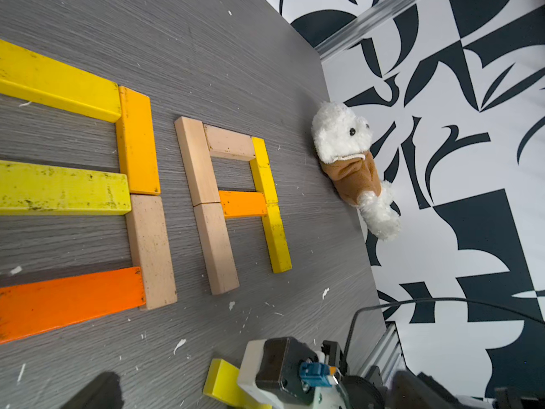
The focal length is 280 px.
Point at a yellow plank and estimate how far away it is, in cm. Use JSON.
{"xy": [13, 71], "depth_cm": 18.5}
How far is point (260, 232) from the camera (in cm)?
38.9
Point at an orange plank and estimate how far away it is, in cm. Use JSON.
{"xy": [33, 308], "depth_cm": 16.7}
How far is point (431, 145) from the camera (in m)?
0.69
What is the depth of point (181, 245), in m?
0.28
